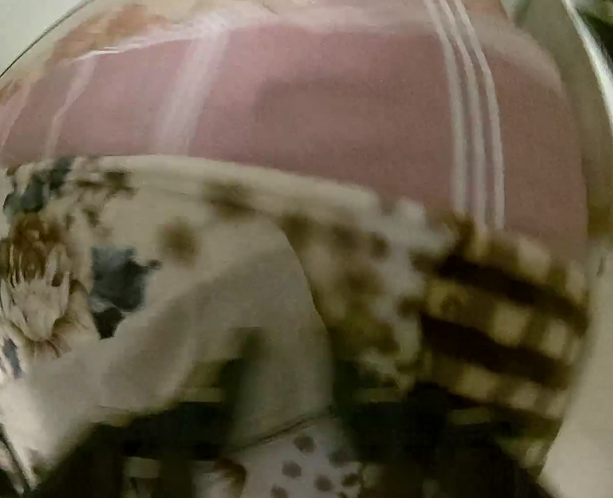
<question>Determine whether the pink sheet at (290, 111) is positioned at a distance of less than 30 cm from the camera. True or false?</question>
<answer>True.</answer>
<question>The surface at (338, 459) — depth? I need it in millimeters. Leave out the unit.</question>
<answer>90</answer>
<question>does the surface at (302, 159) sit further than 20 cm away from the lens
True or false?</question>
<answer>False.</answer>
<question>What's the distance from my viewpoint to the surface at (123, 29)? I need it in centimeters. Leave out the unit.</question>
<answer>15.2</answer>
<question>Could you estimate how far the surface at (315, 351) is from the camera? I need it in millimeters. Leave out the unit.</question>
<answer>104</answer>
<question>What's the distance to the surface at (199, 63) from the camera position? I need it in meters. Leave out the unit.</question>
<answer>0.132</answer>
